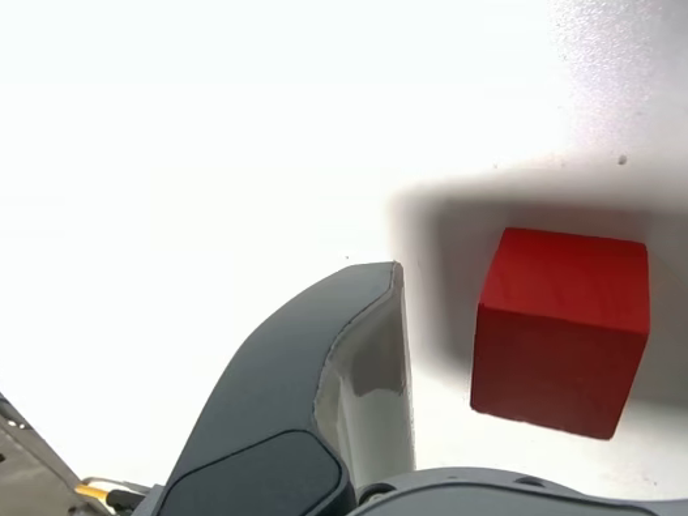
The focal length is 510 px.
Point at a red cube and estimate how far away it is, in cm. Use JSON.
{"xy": [564, 303], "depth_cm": 11.8}
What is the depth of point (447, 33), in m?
0.126
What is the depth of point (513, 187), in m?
0.145
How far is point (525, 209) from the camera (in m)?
0.149
